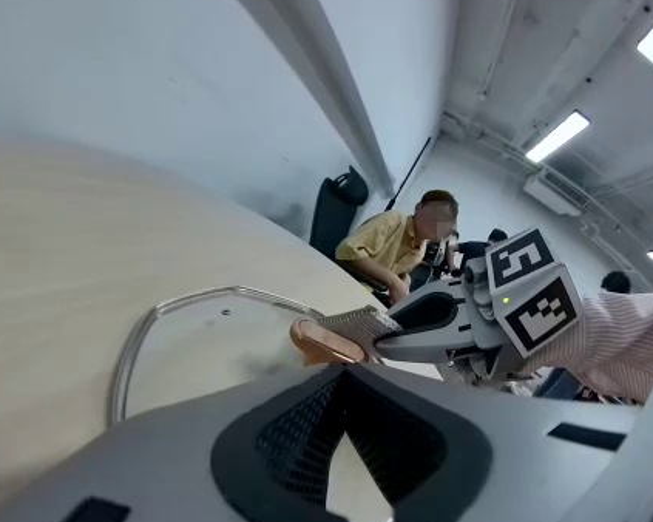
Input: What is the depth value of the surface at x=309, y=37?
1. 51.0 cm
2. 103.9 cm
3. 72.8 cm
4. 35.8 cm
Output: 3
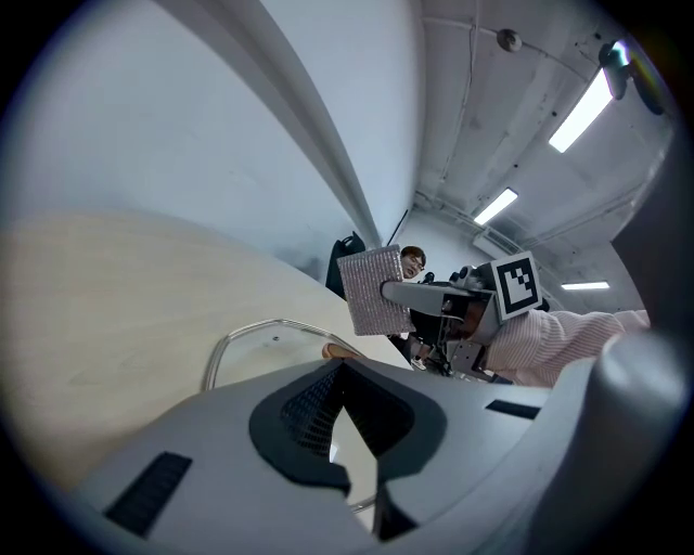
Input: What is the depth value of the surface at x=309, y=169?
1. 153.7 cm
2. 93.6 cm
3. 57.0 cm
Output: 2
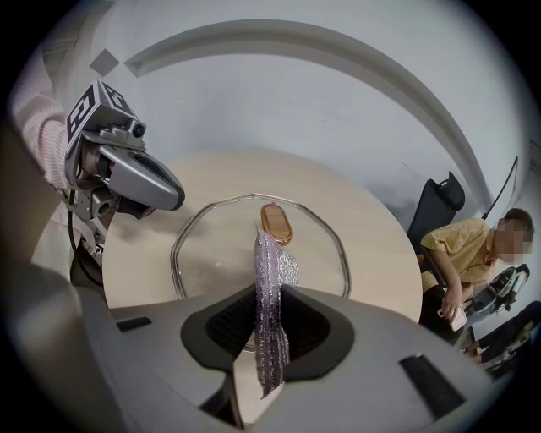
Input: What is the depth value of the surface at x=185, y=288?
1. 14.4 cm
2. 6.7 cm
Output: 1
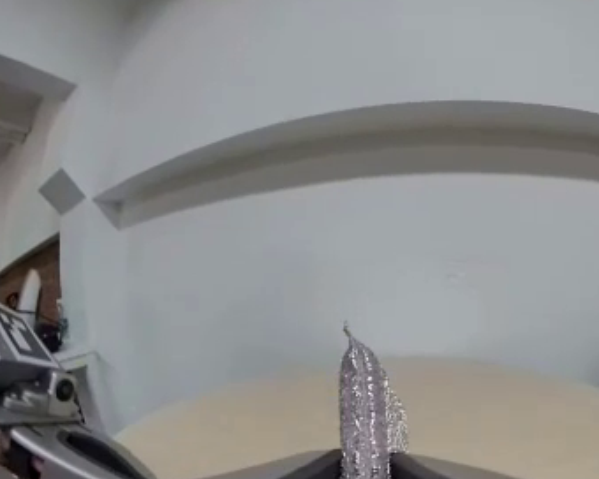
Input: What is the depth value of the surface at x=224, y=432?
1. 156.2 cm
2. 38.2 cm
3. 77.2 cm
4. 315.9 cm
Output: 2
